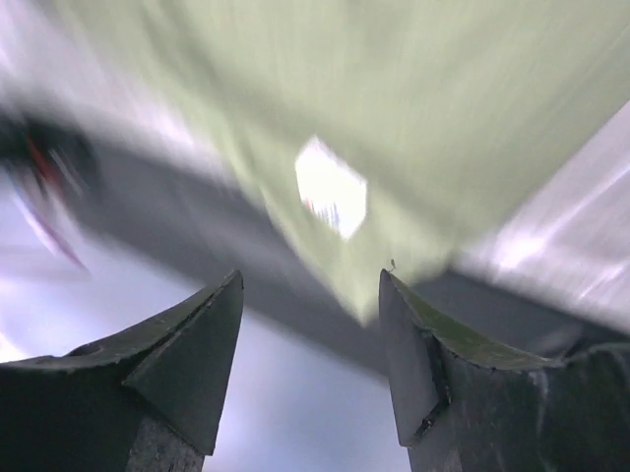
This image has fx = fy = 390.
Hit the green cloth near x=456, y=102 from its right side, as seen in the image: would it move toward the picture's middle?
yes
If the camera swivels sideways, in which direction, left or right, does the green cloth near x=456, y=102 get centred before it is lost?
right
